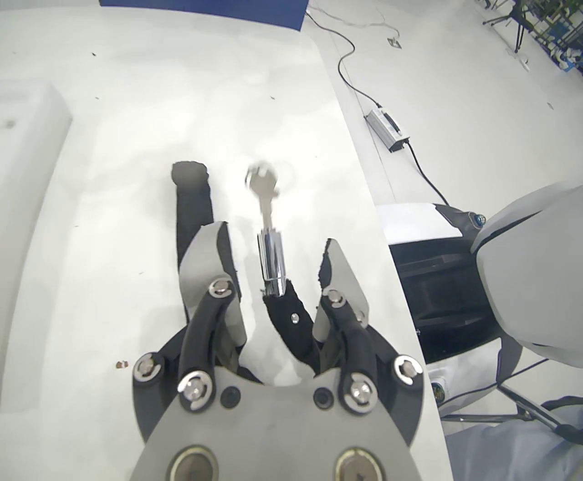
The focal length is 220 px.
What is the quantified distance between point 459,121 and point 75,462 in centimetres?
240.0

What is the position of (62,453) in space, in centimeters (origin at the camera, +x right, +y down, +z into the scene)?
(-16.3, 15.7, 13.7)

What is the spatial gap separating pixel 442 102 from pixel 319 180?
212.6 cm

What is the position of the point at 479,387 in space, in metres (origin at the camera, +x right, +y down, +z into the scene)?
(0.480, 0.343, 0.478)

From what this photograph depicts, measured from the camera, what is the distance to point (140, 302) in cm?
18.9

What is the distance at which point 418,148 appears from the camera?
1355 mm

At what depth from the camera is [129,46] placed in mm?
291

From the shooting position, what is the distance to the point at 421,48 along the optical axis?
1.911m

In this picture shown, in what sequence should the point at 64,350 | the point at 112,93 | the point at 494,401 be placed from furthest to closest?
the point at 494,401
the point at 112,93
the point at 64,350

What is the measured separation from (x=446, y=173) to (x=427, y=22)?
2.404 m

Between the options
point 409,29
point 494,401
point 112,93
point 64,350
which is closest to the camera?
point 64,350

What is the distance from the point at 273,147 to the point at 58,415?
0.336 m

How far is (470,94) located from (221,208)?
2.731 metres

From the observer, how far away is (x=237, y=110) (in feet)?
0.973

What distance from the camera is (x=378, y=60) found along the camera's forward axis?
163.1cm

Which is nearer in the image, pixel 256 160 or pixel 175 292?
pixel 175 292

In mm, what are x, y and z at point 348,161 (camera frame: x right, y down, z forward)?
(100, -120, 311)

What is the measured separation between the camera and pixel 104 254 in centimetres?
19.5

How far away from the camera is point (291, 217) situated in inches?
10.10

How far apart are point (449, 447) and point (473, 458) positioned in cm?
4.3

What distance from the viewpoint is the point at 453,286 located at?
60.2cm

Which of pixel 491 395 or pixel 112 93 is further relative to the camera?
pixel 491 395

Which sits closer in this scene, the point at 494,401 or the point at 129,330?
the point at 129,330
